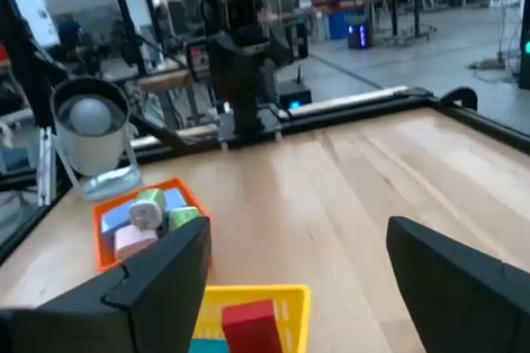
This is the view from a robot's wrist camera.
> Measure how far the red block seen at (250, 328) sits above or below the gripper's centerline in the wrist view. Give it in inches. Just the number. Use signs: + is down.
4.6
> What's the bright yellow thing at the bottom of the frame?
It's a small plastic basket with slotted sides.
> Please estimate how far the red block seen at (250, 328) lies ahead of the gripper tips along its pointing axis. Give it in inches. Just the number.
3.2
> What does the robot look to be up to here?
It looks like it's picking or placing blocks in baskets, though nothing is clearly in its grip yet.
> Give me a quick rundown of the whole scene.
Two dark gripper fingers reach in over a light wooden table, with a yellow basket holding a red block near the bottom and an orange basket of pastel pieces to the left. A dark robot arm or mount stands at the table's far edge, next to a lamp-like metal fixture on the left. Behind it is a cluttered workshop with a grey floor.
